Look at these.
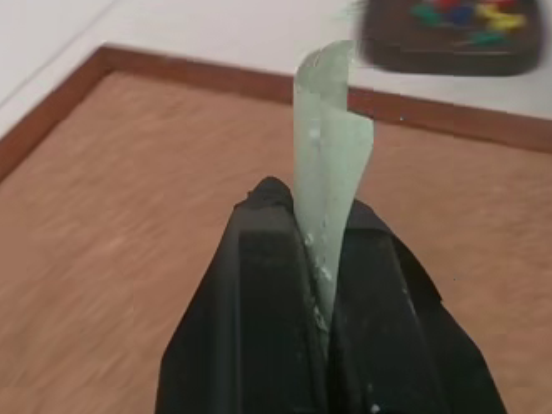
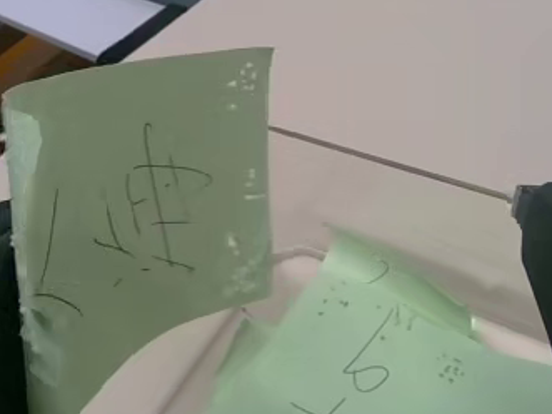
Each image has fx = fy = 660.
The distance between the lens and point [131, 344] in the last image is 3 inches.
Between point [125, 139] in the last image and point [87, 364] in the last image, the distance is 1 inch.
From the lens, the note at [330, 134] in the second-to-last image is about 3 inches away.
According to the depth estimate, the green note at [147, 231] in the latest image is 3 inches from the camera.
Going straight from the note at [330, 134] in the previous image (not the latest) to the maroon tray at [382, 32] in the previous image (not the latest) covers 10 inches.
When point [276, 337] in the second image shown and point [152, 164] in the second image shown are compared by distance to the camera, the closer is point [152, 164] in the second image shown.
